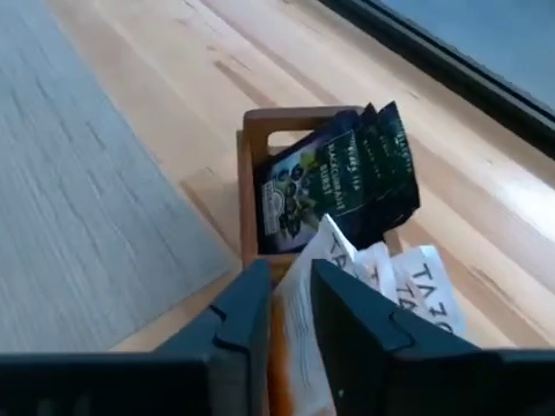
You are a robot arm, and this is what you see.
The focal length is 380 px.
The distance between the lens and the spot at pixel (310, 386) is 14.5 cm.
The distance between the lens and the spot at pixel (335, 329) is 8.4 cm.
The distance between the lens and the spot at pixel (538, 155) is 29.5 cm.
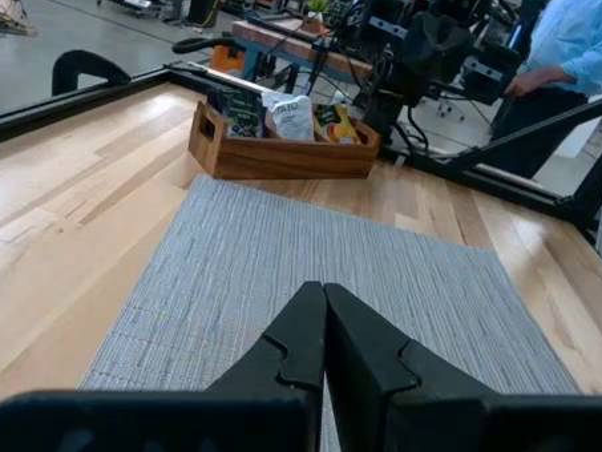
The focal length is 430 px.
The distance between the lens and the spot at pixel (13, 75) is 299.7 cm.
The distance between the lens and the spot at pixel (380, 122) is 70.7 cm.
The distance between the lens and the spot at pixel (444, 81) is 51.8 cm.
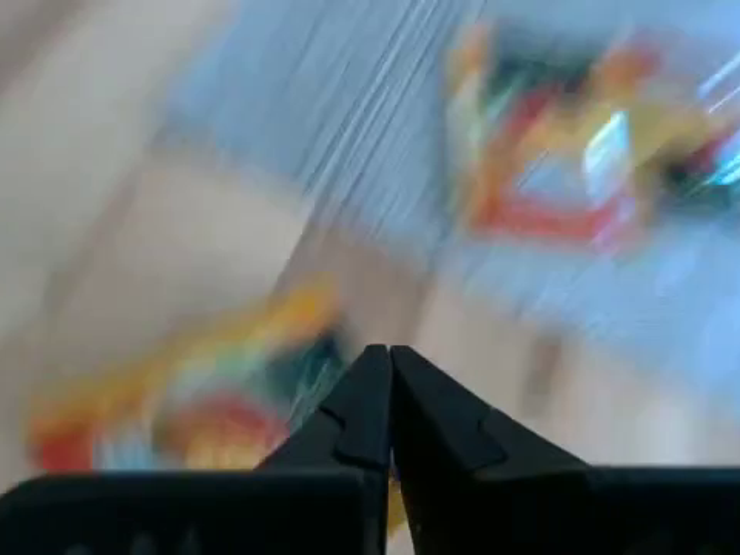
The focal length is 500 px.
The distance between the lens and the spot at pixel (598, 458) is 14.2 cm.
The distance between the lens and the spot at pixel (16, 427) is 10.7 cm.
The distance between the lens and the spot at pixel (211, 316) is 12.6 cm.
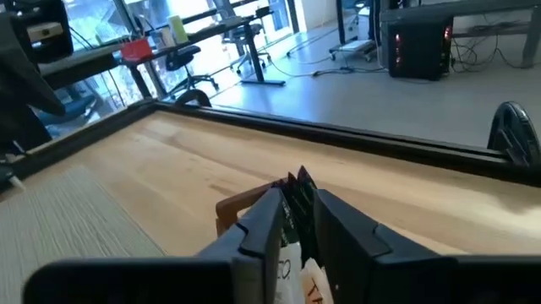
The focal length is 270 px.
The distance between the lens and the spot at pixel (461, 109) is 203.7 cm.
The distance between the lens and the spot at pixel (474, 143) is 166.9 cm.
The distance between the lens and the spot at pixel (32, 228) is 37.7 cm.
